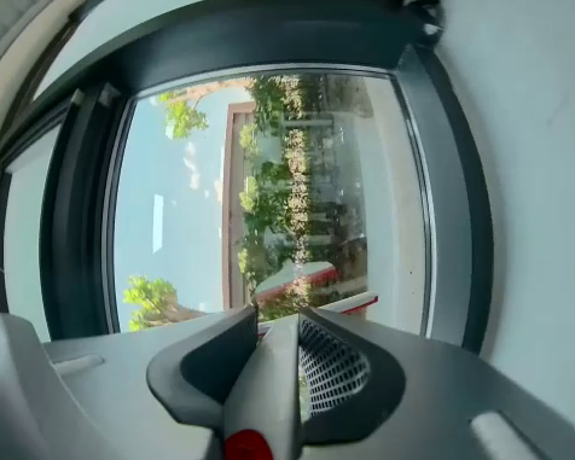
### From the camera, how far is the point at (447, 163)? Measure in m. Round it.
0.20 meters

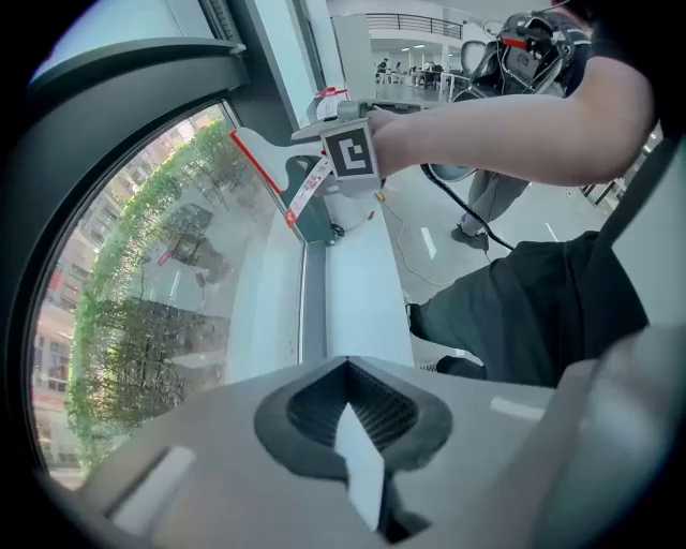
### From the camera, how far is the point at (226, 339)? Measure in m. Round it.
0.66 meters

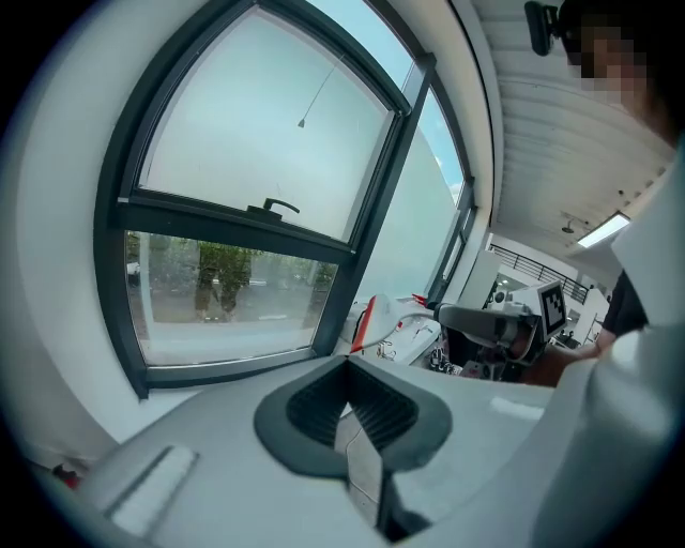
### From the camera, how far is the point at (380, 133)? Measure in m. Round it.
0.64 meters

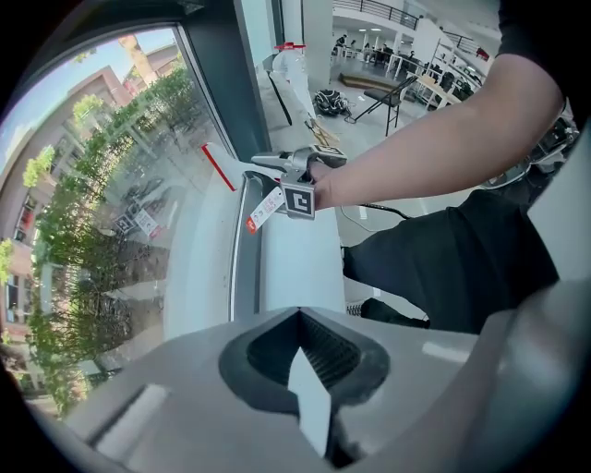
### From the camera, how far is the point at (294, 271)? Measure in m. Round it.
0.48 meters

